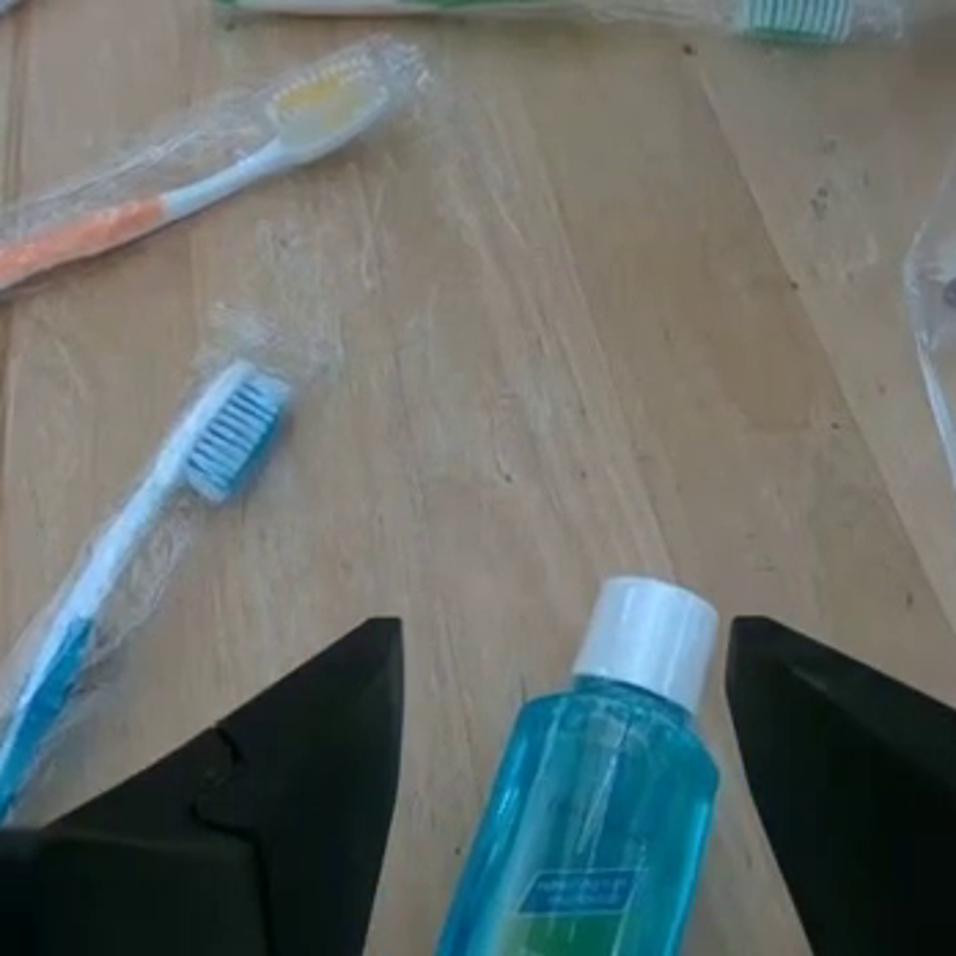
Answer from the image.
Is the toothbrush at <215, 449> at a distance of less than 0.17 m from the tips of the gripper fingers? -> Yes
